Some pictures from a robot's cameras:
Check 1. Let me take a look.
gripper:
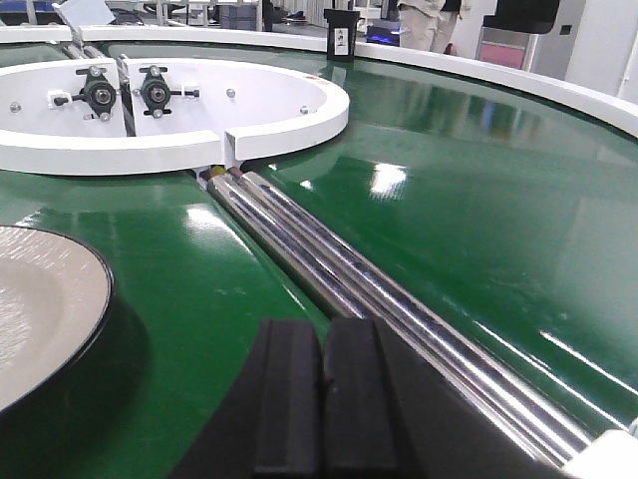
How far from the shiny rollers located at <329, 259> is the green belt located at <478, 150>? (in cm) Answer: 40.5 cm
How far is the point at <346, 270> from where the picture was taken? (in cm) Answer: 43.8 cm
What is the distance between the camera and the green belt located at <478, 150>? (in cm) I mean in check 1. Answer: 75.3 cm
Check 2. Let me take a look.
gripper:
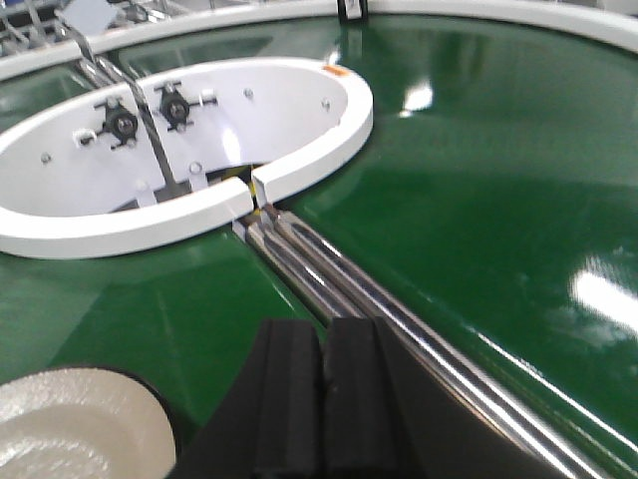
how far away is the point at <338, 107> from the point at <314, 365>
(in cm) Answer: 80.6 cm
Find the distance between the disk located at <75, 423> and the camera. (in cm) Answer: 35.9 cm
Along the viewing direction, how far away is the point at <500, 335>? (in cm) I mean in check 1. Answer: 37.1 cm
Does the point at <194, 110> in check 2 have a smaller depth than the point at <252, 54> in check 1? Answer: Yes
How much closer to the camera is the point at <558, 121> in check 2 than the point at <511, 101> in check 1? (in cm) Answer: 32.7 cm
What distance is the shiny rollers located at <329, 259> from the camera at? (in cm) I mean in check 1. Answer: 45.3 cm
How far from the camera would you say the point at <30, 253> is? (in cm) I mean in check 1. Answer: 34.9 cm
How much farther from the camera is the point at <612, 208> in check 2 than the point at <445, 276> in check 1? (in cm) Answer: 9.6 cm
